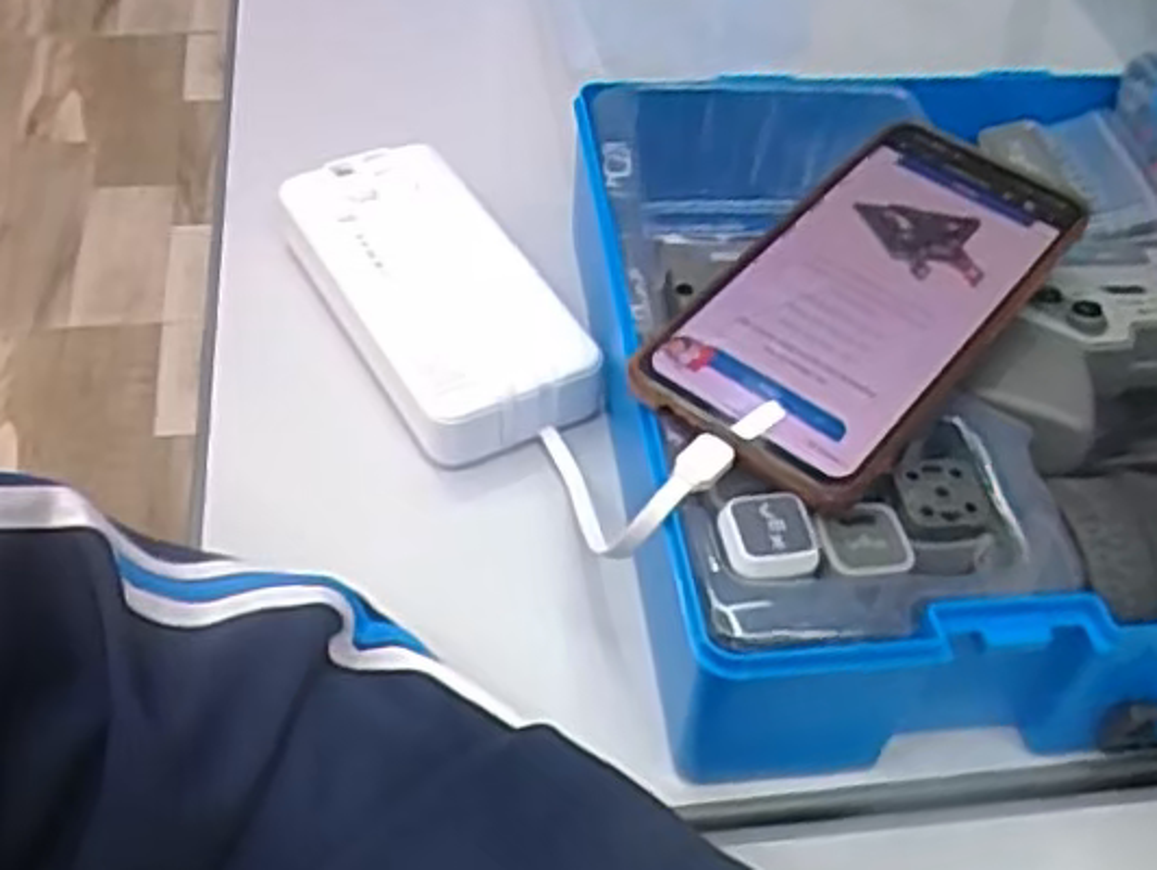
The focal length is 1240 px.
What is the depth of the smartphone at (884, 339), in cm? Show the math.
Opposite edges: (985, 155), (740, 458)
True span across the view ≈ 12.0 cm
Apparent span = sqrt((985 - 740)^2 + (458 - 155)^2) = 390 px
Depth = focal length * true span / apparent span = 1240 * 12.0 / 390 = 38.2 cm
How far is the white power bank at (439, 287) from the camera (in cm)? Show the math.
Opposite edges: (346, 156), (535, 438)
True span across the view ≈ 12.3 cm
Apparent span = sqrt((535 - 346)^2 + (438 - 156)^2) = 339 px
Depth = focal length * true span / apparent span = 1240 * 12.3 / 339 = 45.0 cm
